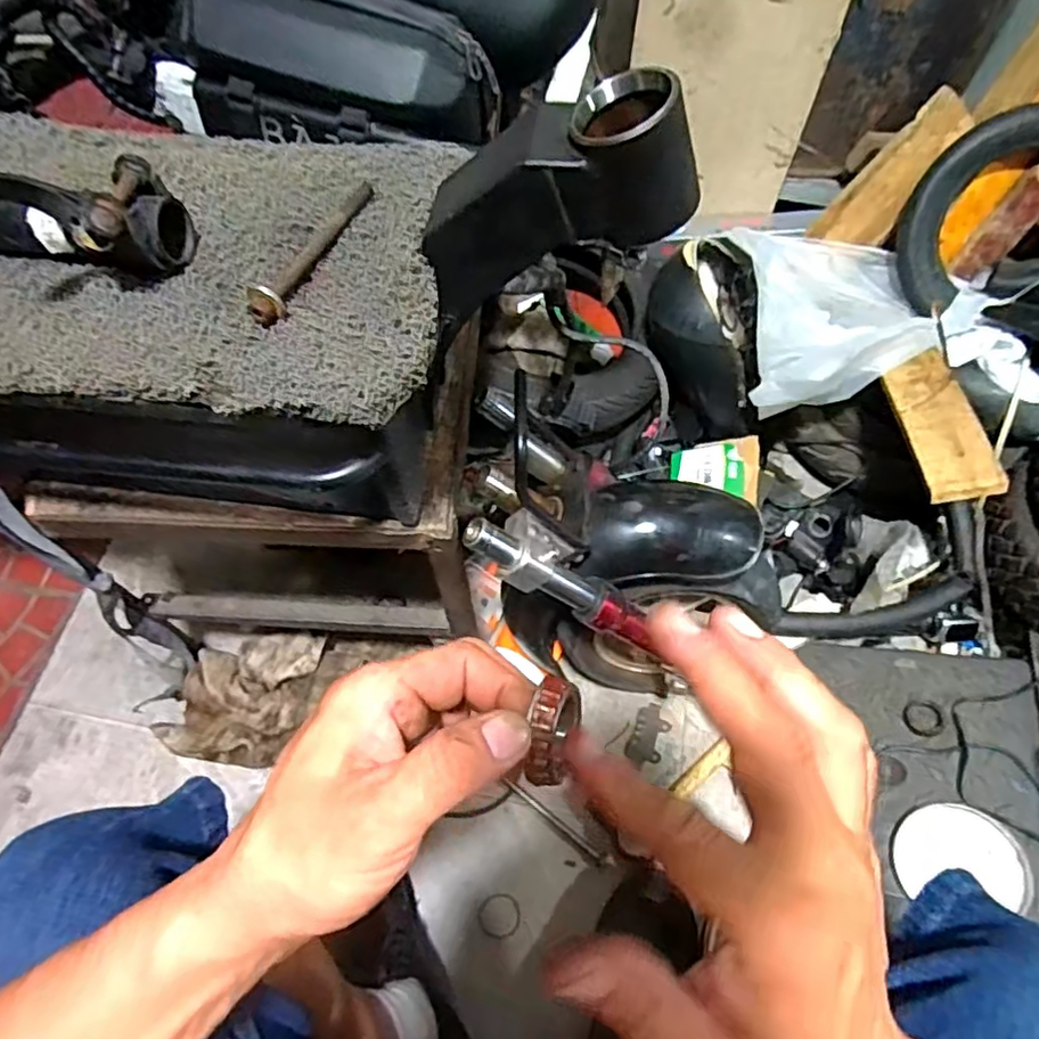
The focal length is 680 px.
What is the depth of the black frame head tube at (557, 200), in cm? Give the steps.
Opposite edges: (423, 256), (688, 128)
Real size ~ 14.8 cm
Size in pixels = sqrt((688 - 423)**2 + (256 - 128)**2) = 294 px
Depth = focal length * real size / size in pixels = 680 * 14.8 / 294 = 34.2 cm
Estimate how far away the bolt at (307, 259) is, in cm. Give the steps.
Opposite edges: (248, 311), (374, 192)
Real size ~ 10.0 cm
Size in pixels = sqrt((374 - 248)**2 + (311 - 192)**2) = 173 px
Depth = focal length * real size / size in pixels = 680 * 10.0 / 173 = 39.3 cm
